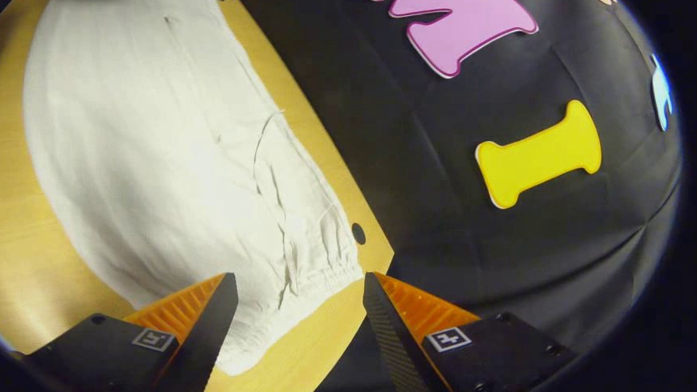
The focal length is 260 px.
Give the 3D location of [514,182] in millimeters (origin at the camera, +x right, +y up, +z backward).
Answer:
(385, 22, -499)

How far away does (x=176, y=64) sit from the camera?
0.885 feet

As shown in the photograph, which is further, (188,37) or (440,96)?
(440,96)

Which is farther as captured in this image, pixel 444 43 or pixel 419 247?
pixel 419 247

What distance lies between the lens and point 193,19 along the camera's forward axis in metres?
0.322

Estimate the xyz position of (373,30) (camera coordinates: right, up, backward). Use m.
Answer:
(0.077, 0.421, -0.471)

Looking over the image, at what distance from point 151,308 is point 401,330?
0.349 ft

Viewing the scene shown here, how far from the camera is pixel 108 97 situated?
0.546ft

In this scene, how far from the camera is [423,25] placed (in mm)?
415

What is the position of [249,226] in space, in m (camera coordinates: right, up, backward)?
(-0.122, -0.046, -0.303)

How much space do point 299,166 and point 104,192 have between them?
32.9 centimetres

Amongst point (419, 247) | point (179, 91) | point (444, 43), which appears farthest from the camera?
point (419, 247)

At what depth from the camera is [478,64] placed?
41.7 centimetres

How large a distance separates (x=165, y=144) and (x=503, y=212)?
0.675 metres

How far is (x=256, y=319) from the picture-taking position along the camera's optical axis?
0.240m

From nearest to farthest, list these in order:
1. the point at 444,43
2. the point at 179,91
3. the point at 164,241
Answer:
the point at 164,241 → the point at 179,91 → the point at 444,43

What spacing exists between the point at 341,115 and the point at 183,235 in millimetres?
519

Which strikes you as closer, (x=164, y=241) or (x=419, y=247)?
(x=164, y=241)

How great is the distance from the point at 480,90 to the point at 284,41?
531 mm

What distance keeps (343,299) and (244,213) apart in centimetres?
21.8

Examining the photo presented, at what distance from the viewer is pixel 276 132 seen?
0.429 meters

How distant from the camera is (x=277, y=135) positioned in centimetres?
42.9

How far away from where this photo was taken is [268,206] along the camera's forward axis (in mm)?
348
